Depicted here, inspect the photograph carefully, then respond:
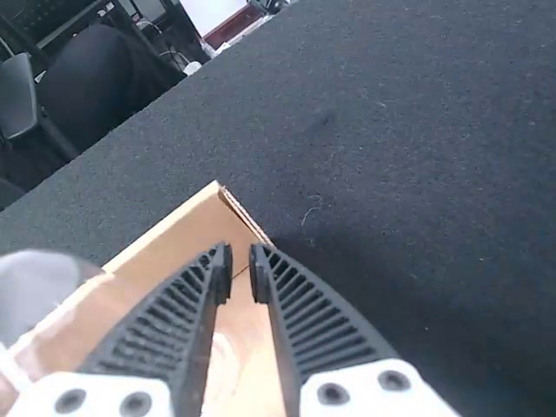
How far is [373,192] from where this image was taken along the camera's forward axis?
0.573 ft

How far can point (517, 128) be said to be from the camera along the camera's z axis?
16.2 centimetres

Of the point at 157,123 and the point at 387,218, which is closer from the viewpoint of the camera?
the point at 387,218

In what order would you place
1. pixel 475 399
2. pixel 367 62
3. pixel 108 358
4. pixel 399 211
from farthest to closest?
pixel 367 62 → pixel 399 211 → pixel 475 399 → pixel 108 358

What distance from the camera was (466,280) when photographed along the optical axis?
0.470ft

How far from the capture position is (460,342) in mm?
137

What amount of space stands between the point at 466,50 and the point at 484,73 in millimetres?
18

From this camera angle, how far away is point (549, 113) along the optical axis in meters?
0.159

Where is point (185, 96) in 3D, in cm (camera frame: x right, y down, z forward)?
(-5.6, -6.9, 25.5)

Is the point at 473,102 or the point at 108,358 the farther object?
the point at 473,102

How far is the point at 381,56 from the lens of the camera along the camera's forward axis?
0.693 feet

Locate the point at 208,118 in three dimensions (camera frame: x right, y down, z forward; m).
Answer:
(-0.038, -0.051, 0.237)

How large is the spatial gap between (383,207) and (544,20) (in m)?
0.116

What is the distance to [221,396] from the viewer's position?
152 mm

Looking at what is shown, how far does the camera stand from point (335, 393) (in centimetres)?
7.6

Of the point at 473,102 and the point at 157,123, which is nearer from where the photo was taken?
the point at 473,102

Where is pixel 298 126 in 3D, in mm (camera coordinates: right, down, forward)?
(14, -41, 209)

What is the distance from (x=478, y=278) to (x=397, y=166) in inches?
2.29

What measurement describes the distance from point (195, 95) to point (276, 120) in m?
0.068

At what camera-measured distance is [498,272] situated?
0.139 meters

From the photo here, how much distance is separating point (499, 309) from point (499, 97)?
92 millimetres

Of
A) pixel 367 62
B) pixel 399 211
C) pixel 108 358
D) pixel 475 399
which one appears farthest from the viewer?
pixel 367 62

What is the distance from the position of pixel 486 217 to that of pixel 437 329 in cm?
4.6
